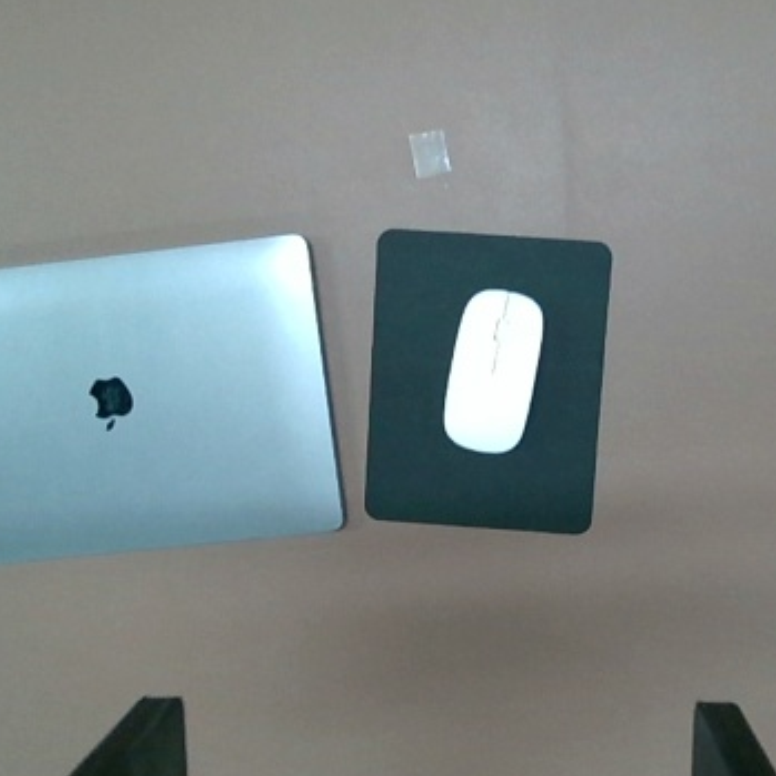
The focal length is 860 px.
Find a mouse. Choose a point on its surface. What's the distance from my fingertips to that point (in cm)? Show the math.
Where the fingertips would meet: pixel (442, 722), depth ≈ 16.4 cm
Mouse: pixel (501, 321), depth ≈ 60.0 cm
Forward = object depth - fingertip depth = 60.0 - 16.4 = 43.6 cm
Right of the fingertips ≈ 1.4 cm
Down from the fingertips ≈ -11.4 cm
Total distance = sqrt(forward^2 + right^2 + down^2) = sqrt(43.6^2 + 1.4^2 + (-11.4)^2) = 45.1 cm
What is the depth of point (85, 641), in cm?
64.3
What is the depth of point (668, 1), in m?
0.574
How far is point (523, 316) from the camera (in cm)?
59.9
